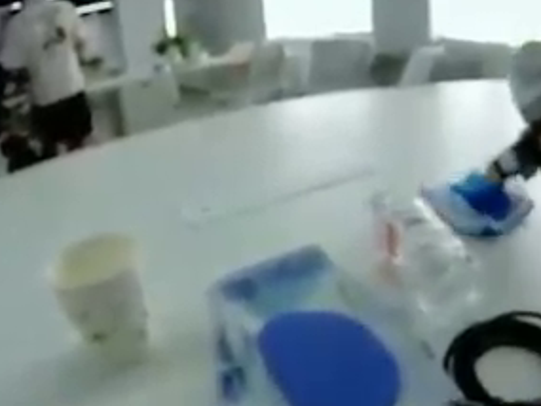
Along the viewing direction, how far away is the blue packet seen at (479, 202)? 40.8cm
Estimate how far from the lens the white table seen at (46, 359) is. 27.4cm
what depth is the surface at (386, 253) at 34.8cm
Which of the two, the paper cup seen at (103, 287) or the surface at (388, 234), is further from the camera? the surface at (388, 234)
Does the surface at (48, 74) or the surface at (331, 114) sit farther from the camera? the surface at (48, 74)
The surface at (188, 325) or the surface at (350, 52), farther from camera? the surface at (350, 52)
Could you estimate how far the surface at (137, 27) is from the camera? 495.4cm
